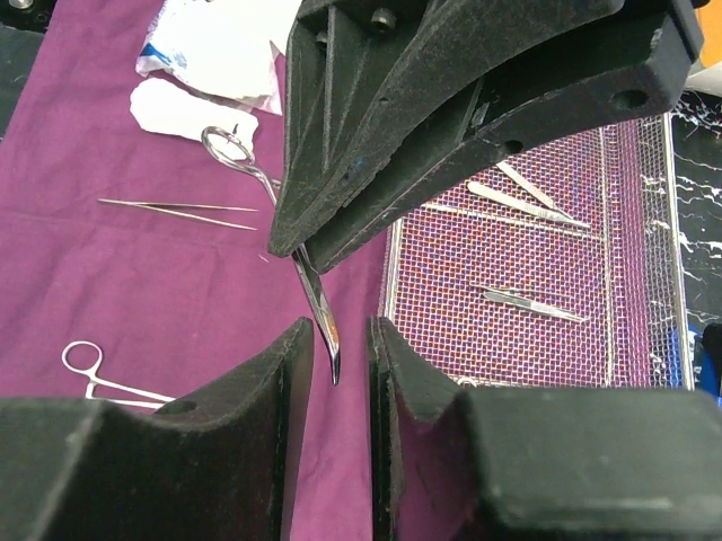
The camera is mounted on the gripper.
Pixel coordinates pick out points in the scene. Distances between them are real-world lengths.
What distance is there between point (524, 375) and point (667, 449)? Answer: Somewhere around 388 millimetres.
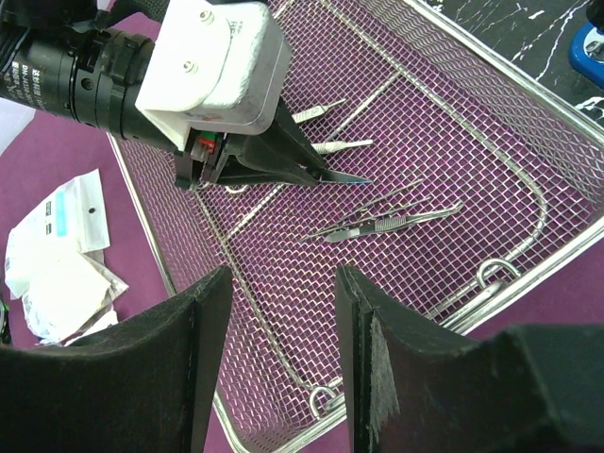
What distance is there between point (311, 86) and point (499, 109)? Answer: Somewhere around 159 millimetres.
